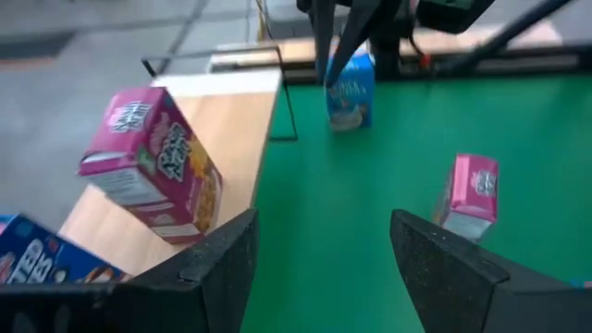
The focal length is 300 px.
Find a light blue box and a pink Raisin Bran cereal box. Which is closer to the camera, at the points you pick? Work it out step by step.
Light blue box: pixel (350, 95), depth ~ 46.7 cm
Pink Raisin Bran cereal box: pixel (146, 163), depth ~ 18.9 cm
Depths: 18.9 < 46.7
Answer: pink Raisin Bran cereal box
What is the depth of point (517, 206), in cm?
39.8
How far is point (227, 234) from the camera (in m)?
0.08
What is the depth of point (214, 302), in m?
0.07
